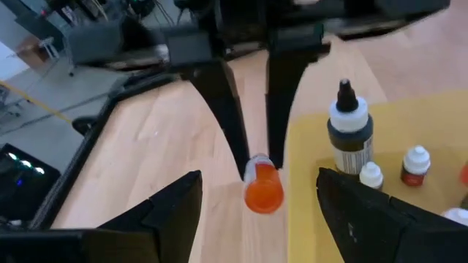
Alignment to the orange bottle at 264,193, two components please: lateral and vertical. [m] Just the number. Positive means right and down.

+0.004, +0.013

Tell me how far into the scene the orange bottle at 264,193 sits, measured from the camera. [m] Just the number.

0.117

